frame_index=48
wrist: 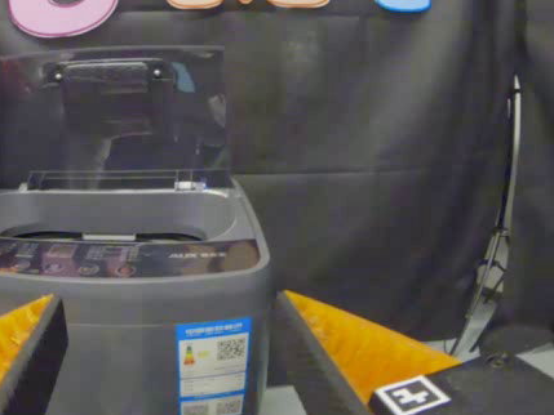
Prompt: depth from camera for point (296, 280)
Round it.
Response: 95 cm

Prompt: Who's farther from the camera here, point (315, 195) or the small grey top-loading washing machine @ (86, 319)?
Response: point (315, 195)

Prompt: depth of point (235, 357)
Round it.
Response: 31 cm

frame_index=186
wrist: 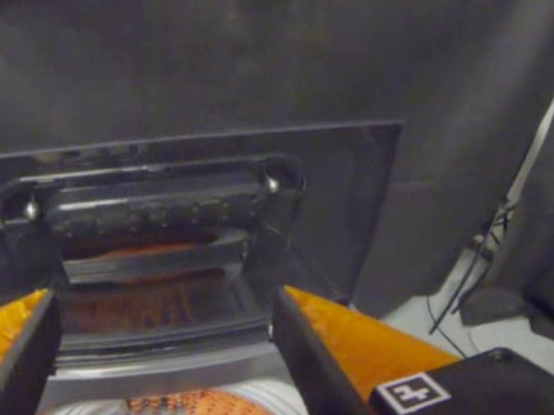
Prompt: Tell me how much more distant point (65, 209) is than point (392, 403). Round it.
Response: 14 cm

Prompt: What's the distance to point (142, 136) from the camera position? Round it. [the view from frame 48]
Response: 56 cm

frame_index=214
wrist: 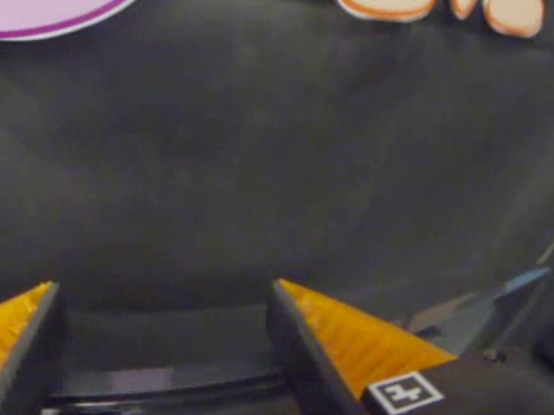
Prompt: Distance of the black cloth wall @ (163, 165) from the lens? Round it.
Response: 33 cm

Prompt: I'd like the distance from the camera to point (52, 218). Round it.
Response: 33 cm

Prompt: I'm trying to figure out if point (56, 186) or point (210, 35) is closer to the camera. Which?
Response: point (210, 35)

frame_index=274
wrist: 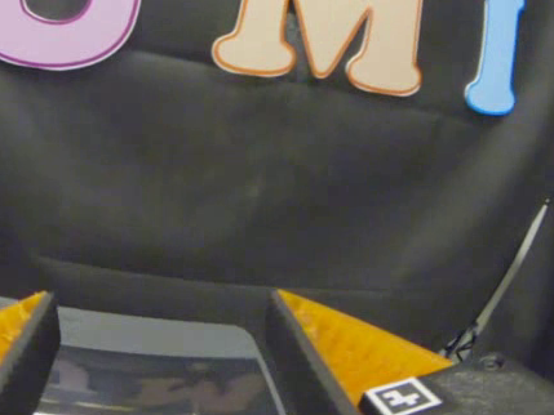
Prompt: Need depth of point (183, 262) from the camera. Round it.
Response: 42 cm

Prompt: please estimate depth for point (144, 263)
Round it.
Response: 41 cm

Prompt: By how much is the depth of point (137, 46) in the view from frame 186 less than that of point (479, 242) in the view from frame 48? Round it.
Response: 68 cm

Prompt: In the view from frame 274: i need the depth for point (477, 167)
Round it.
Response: 49 cm

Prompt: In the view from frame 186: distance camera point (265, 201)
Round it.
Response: 27 cm

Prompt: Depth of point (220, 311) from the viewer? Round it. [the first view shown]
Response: 30 cm

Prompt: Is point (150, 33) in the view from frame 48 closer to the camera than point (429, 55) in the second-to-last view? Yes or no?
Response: no

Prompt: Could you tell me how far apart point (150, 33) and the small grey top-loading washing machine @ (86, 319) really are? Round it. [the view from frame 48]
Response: 67 cm

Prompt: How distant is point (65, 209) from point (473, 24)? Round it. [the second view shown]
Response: 60 cm

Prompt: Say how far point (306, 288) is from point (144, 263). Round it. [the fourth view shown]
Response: 18 cm

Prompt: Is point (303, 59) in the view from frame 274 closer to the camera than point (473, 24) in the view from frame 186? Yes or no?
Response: yes

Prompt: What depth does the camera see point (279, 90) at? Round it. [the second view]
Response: 48 cm

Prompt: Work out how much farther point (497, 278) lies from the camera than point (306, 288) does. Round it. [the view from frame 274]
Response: 13 cm

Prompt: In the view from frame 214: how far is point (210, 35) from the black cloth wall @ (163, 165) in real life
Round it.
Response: 13 cm

